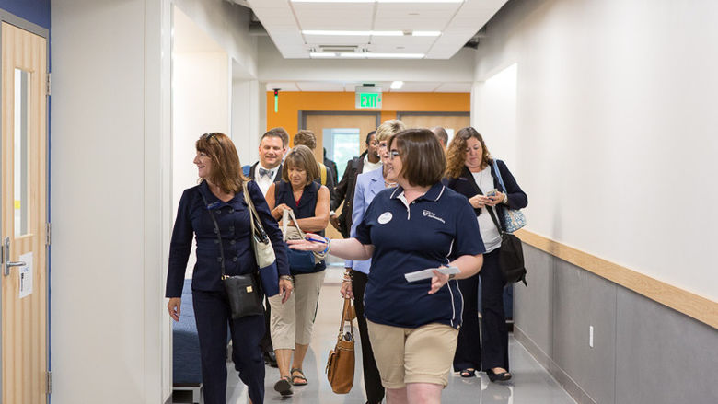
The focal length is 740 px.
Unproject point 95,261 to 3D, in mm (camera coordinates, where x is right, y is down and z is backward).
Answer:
(-1574, 357, -4398)

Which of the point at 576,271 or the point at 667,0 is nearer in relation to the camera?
the point at 667,0

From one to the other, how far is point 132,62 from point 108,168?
25.7 inches

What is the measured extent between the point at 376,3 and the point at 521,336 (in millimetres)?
3255

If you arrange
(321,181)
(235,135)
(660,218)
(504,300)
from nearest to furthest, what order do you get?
(660,218) < (321,181) < (504,300) < (235,135)

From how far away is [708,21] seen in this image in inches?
127

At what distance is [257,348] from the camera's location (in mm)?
3809

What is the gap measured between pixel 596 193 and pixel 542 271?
1.47 metres

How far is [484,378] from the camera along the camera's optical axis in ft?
18.2

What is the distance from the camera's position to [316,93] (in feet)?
47.0

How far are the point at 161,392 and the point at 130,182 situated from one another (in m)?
1.29

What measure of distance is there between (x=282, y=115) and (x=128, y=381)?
10.1 meters

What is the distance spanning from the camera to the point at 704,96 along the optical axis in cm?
324

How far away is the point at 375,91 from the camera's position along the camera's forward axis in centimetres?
1216

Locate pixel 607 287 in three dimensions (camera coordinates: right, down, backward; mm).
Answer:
(1502, 517, -4445)

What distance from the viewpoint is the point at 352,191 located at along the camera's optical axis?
5035mm

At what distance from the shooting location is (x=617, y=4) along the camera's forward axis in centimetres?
442

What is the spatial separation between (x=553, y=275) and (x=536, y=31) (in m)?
2.26

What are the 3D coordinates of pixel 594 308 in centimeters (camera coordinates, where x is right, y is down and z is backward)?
(150, 68, -470)

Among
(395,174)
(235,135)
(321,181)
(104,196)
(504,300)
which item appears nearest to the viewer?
(395,174)

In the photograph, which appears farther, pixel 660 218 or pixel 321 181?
pixel 321 181

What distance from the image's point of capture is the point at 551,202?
5.91 meters

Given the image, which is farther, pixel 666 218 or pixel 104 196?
pixel 104 196
